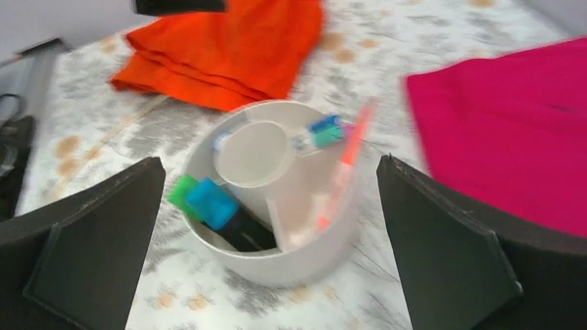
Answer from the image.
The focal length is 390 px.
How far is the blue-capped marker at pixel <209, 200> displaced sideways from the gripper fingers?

left 4.8 cm

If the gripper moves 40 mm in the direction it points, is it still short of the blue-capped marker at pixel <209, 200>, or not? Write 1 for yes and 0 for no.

1

